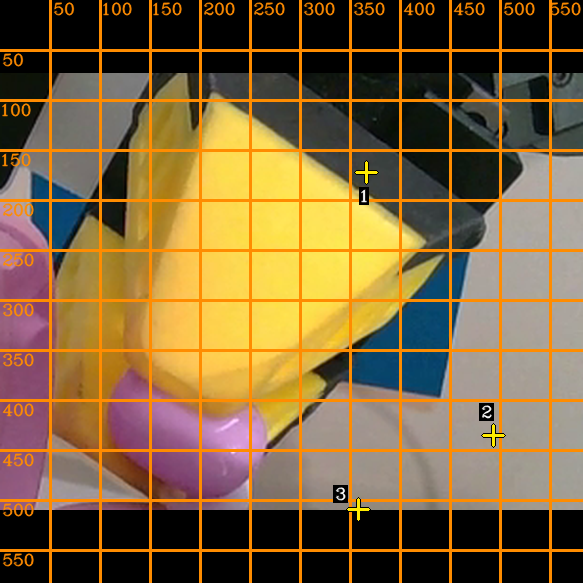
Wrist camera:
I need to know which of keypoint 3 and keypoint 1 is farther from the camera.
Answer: keypoint 3
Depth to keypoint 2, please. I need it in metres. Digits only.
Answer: 0.708
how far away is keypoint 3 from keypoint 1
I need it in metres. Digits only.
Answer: 0.678
